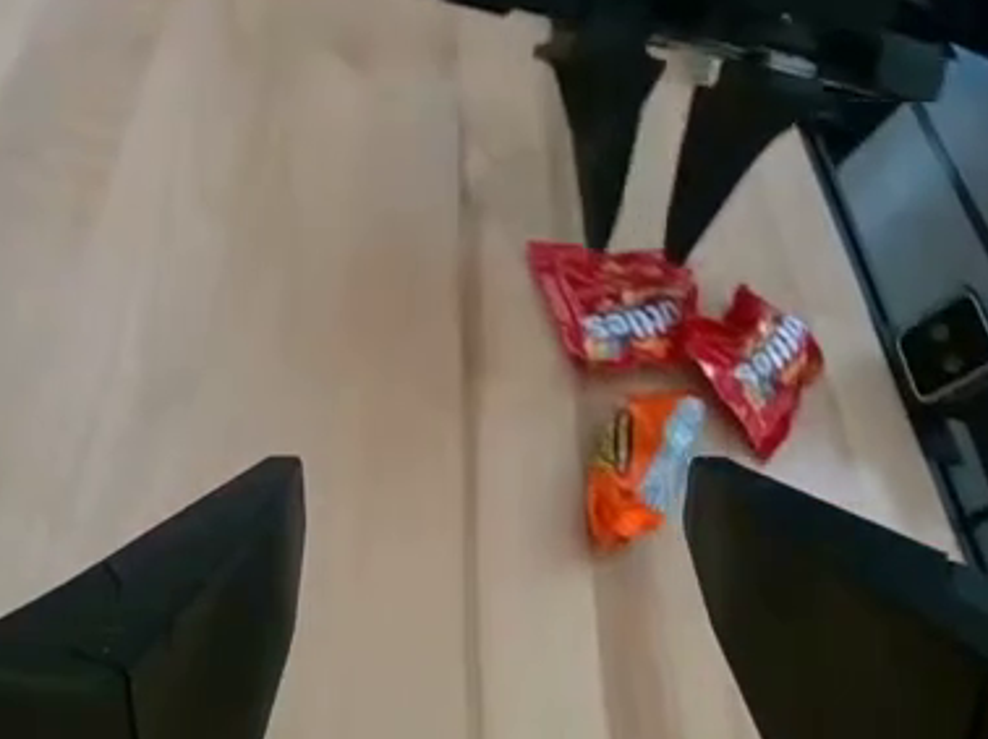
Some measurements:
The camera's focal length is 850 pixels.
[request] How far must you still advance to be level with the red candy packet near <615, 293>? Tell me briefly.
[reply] About 25.4 centimetres along the axis.
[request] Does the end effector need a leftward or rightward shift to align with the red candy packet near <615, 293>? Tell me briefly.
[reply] Right for the red candy packet near <615, 293>.
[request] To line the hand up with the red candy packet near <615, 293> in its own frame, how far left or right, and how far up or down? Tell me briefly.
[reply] Move 7.1 centimetres to the right and 4.5 centimetres down.
